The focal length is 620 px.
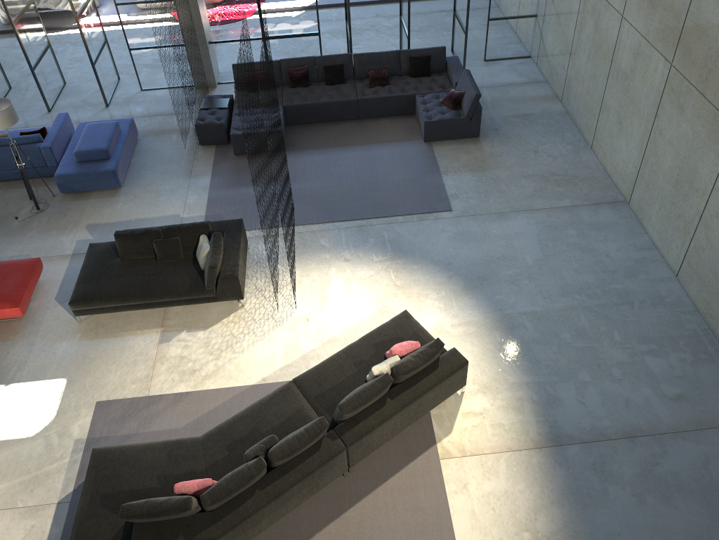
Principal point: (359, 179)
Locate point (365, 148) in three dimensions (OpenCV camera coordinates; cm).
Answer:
(10, -52, 1027)

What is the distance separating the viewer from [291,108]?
35.1 feet

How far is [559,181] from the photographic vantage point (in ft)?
30.9

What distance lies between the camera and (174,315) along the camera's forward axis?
772cm

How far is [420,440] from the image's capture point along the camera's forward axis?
6299mm

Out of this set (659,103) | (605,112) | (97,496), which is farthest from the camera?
(605,112)

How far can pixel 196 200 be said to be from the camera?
9.43 meters

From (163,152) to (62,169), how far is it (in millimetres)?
1600

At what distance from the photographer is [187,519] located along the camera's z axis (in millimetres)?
5266

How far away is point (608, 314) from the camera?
24.4 ft

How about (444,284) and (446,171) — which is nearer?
(444,284)

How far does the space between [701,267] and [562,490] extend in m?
3.17

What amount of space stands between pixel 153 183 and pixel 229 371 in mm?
3914

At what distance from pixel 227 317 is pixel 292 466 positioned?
97.8 inches

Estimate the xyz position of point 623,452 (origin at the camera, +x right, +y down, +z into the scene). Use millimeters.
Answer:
(2620, 2705, 6123)

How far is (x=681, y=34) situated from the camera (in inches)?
285

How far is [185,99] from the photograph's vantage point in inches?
424

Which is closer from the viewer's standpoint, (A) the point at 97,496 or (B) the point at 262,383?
(A) the point at 97,496

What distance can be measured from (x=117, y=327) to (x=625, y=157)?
726cm

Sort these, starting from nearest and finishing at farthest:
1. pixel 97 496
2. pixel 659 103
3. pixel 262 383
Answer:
pixel 97 496 < pixel 262 383 < pixel 659 103

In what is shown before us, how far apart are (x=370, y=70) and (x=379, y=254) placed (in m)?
4.04

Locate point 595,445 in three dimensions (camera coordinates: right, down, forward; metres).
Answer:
(2.37, 2.66, 6.19)
